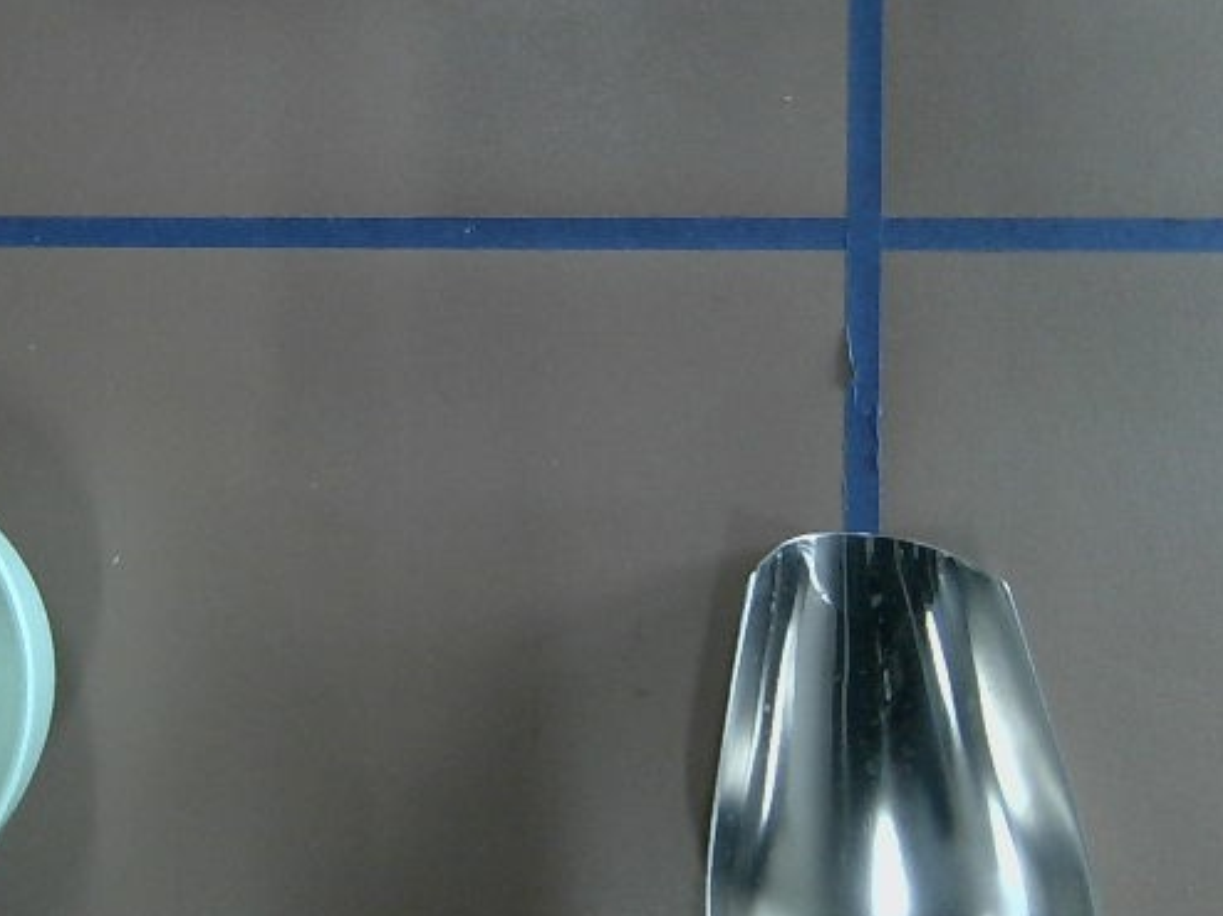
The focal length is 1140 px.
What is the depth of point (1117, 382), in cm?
32.9
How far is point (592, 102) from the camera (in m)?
0.35
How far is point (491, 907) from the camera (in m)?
0.34
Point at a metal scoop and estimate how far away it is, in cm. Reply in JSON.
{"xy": [902, 885], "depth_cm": 30.3}
